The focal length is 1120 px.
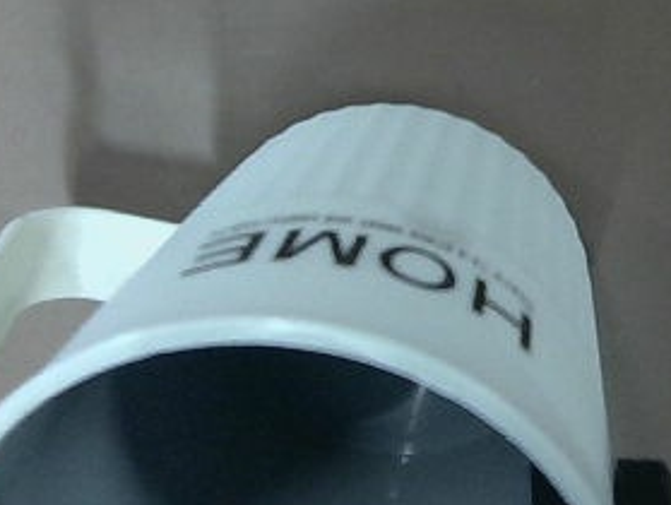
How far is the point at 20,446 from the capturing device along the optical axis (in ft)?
0.488

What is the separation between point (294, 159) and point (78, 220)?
6.1 cm

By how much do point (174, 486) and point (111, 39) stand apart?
0.081 m

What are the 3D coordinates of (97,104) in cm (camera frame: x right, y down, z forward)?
(-4.5, -2.8, 21.9)

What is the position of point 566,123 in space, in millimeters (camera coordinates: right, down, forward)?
(44, -24, 209)

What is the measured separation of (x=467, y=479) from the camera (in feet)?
0.692

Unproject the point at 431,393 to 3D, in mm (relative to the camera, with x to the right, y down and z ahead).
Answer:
(20, 28, 229)

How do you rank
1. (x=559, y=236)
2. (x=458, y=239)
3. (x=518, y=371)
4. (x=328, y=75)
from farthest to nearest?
1. (x=328, y=75)
2. (x=559, y=236)
3. (x=458, y=239)
4. (x=518, y=371)

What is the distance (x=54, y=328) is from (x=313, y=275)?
12.3cm

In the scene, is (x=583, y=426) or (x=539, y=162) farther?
(x=539, y=162)

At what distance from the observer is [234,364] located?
215mm

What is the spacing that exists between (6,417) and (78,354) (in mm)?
11

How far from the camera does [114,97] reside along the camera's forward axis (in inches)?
8.58

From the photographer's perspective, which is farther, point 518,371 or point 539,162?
point 539,162

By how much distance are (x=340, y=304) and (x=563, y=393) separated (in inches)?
1.18

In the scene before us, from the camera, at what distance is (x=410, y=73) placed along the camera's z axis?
0.208 m

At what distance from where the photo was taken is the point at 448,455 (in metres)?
0.218

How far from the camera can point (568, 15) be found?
19.8 centimetres

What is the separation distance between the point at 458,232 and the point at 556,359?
2.3 cm

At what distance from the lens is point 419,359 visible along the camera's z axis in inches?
4.86

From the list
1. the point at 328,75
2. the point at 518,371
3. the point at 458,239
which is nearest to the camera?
the point at 518,371

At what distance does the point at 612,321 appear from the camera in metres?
0.230

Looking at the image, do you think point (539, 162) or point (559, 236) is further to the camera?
point (539, 162)
